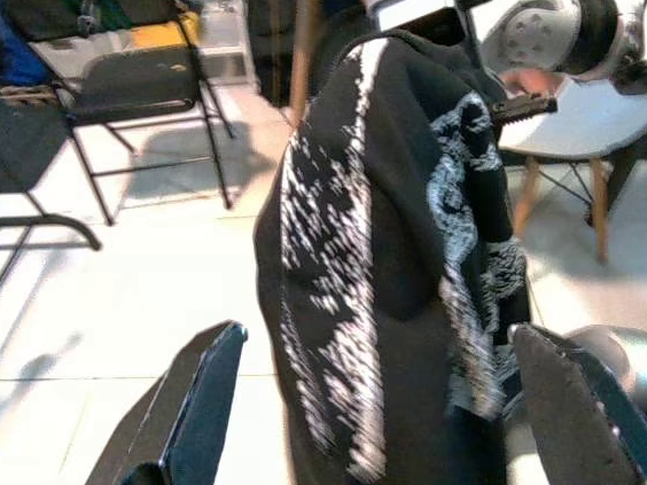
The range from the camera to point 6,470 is 91.4 cm.
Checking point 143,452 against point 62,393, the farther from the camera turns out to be point 62,393.
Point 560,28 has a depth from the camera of 31.0 cm.
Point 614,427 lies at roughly 7.1 cm from the camera.
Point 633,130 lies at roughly 85.1 cm from the camera.
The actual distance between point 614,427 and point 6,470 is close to 115.1 cm.
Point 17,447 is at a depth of 93.6 cm.
